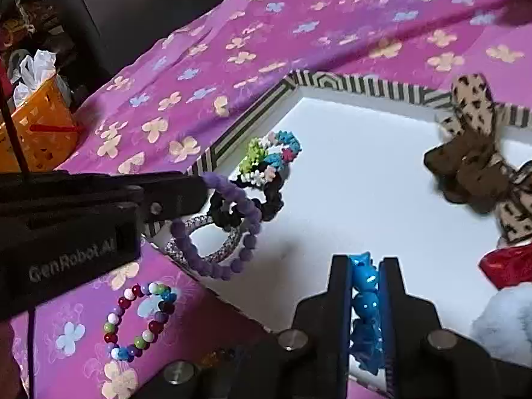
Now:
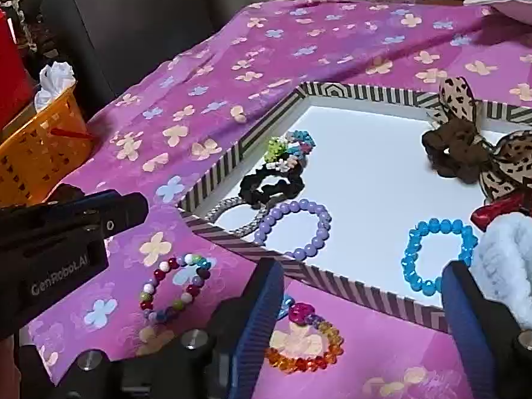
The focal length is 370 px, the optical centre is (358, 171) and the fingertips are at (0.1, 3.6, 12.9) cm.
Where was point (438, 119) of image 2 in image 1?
[448, 126]
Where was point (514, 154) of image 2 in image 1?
out of view
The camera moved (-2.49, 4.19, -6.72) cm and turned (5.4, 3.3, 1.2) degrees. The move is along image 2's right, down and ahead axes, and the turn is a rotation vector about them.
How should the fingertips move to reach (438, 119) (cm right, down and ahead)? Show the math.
Same point in image 1: (448, 126)
Lens distortion: small
Without the rotation = (448, 126) rotated by (-5.4, -3.3, -1.2) degrees = (425, 160)
Shift in y = 160 − 119 = 41 px
Pixels from centre = 160 − 171 = -11 px
Depth = (focal length × move down − pixels from centre × move ahead) / shift = (370 × 4.19 − (-11) × (-6.72)) / 41 = (1550.3 − 73.92) / 41 = 1476.38 / 41 = 36.0 cm
Right of the camera ≈ 7.9 cm
Down from the camera ≈ -5.2 cm
From the fingertips = (right, down, depth) − fingertips = (7.9, -5.2, 36.0) − (0.1, 3.6, 12.9) = (7.8, -8.8, 23.1) cm
Between the fingers? no
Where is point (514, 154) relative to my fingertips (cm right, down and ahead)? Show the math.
Same point in image 1: out of view, so can't triangulate
Estimated depth ≈ 28.9 cm
Right of the camera ≈ 13.0 cm
Down from the camera ≈ -1.5 cm
From the fingertips = (right, down, depth) − fingertips = (13.0, -1.5, 28.9) − (0.1, 3.6, 12.9) = (12.9, -5.1, 16.0) cm
Between the fingers? no
